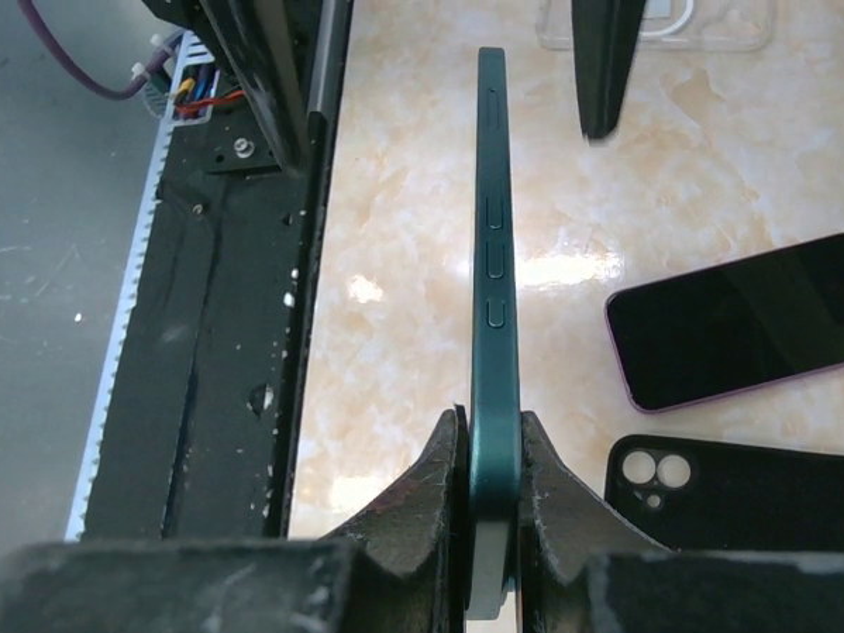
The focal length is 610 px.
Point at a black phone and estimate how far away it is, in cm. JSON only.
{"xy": [784, 313], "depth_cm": 32.3}
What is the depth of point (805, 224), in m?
0.34
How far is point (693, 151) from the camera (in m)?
0.37
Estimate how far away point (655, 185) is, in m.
0.37
